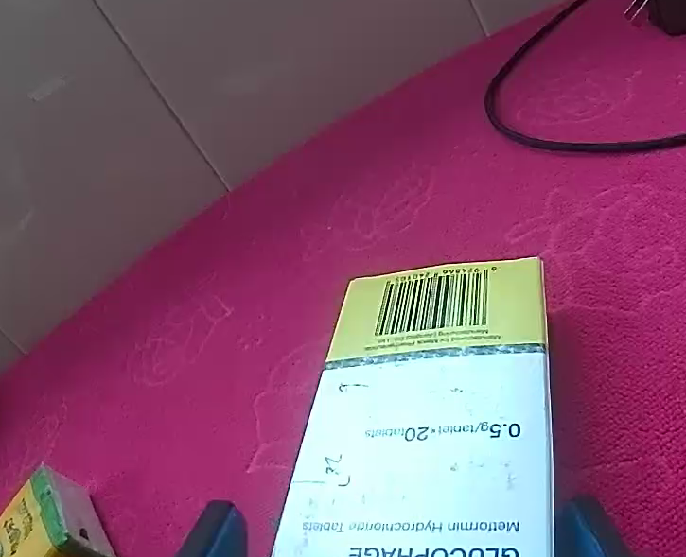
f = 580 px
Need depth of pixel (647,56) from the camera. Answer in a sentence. I'd estimate 247 mm.
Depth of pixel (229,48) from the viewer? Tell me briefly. Roughly 332 mm.
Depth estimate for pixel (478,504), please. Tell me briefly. Estimated at 100 mm.
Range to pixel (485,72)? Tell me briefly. About 316 mm.
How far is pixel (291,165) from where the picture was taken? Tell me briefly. Close to 351 mm.
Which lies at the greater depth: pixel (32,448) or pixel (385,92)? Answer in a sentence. Pixel (385,92) lies farther out.
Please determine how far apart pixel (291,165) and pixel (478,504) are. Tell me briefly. ~280 mm
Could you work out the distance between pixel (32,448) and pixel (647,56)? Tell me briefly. About 377 mm, straight-line.
